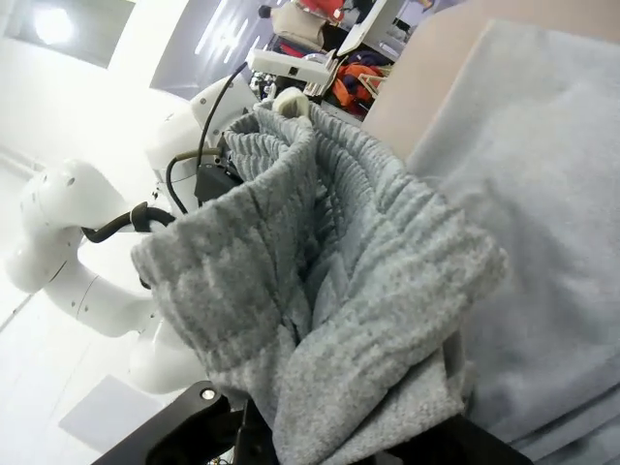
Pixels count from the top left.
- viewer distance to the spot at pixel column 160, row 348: 608 mm
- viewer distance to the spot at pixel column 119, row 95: 3356 mm
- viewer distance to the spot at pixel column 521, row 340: 169 mm
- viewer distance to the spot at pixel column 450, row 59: 407 mm
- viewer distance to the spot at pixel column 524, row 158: 221 mm
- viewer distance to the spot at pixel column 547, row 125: 206 mm
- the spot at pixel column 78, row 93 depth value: 3210 mm
